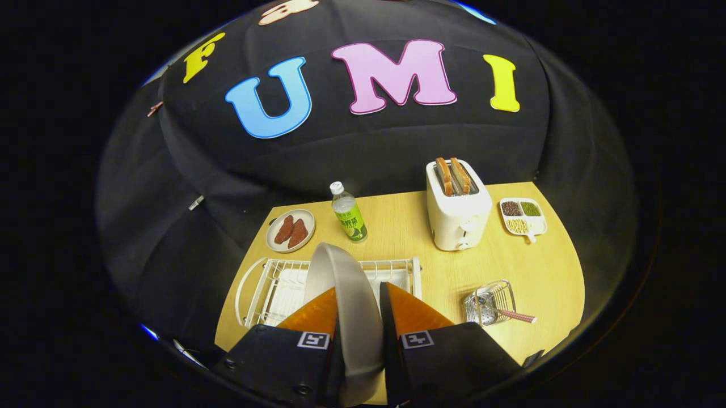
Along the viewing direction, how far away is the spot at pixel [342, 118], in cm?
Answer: I'd estimate 50.8 centimeters.
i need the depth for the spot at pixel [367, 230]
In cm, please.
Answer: 54.3 centimeters or so.
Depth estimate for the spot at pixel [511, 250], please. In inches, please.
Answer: 14.0 inches, roughly.
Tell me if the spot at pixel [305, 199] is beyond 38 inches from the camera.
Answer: no
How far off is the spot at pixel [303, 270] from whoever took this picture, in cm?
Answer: The spot at pixel [303, 270] sits about 45.3 centimeters away.
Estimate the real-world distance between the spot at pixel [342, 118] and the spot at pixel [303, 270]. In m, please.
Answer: Best guess: 0.524 meters.
